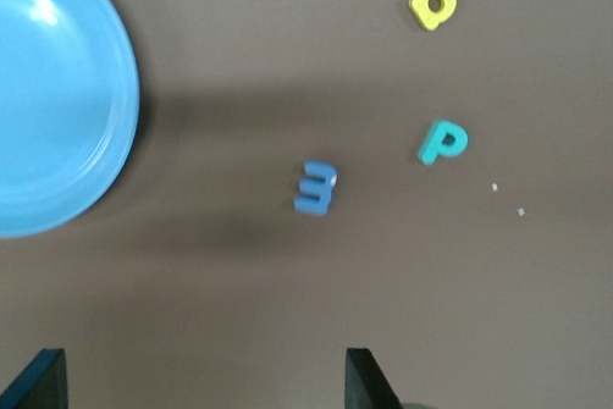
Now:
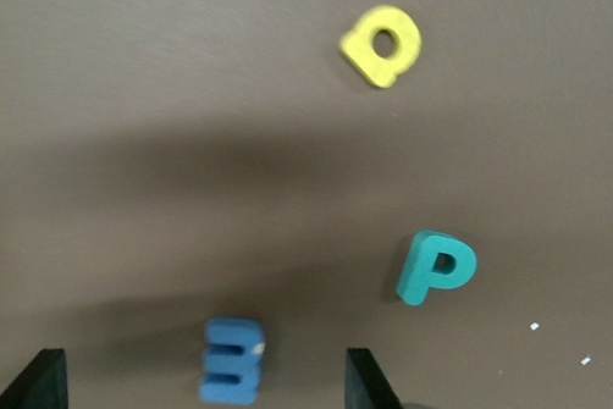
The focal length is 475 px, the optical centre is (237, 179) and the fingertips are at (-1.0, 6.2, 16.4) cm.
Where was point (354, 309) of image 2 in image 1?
[392, 163]
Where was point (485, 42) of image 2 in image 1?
[493, 7]
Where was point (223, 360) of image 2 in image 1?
[311, 186]
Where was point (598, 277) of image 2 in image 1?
[537, 159]
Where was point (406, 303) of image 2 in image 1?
[423, 163]
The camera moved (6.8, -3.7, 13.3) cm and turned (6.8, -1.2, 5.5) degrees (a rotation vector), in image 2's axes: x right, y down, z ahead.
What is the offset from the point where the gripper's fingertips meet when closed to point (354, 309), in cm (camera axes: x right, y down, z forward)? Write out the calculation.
Match in image 1: (392, 163)
Lens distortion: small
With the camera's turn undone = (392, 163) rotated by (-6.8, 1.2, -5.5) degrees = (404, 204)
Disparity in y = 204 − 309 = -105 px
Pixels from centre = 204 − 179 = 25 px
Depth = (focal length × move down − pixels from centre × move ahead) / disparity = (475 × (-3.7) − 25 × 13.3) / (-105) = (-1757.5 − 332.5) / (-105) = -2090 / (-105) = 19.9 cm
Right of the camera = (x − centre x) × depth / focal length = (354 − 237) × 19.9 / 475 = 4.9 cm
Down from the camera = (y − centre y) × depth / focal length = (309 − 179) × 19.9 / 475 = 5.4 cm
Offset = (right, down, depth) − fingertips = (4.9, 5.4, 19.9) − (-1.0, 6.2, 16.4) = (5.9, -0.8, 3.5) cm
Is that point where the fingertips would close? no
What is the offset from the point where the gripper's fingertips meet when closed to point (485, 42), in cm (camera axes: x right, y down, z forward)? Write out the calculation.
Match in image 1: (493, 7)
Lens distortion: small
With the camera's turn undone = (493, 7) rotated by (-6.8, 1.2, -5.5) degrees = (481, 44)
Disparity in x = 481 − 485 = -4 px, too small to triangulate
Depth by eye ≈ 18.0 cm
Right of the camera = (x − centre x) × depth / focal length = (485 − 237) × 18.0 / 475 = 9.4 cm
Down from the camera = (y − centre y) × depth / focal length = (42 − 179) × 18.0 / 475 = -5.2 cm
Offset = (right, down, depth) − fingertips = (9.4, -5.2, 18.0) − (-1.0, 6.2, 16.4) = (10.4, -11.4, 1.6) cm
Is that point where the fingertips would close? no
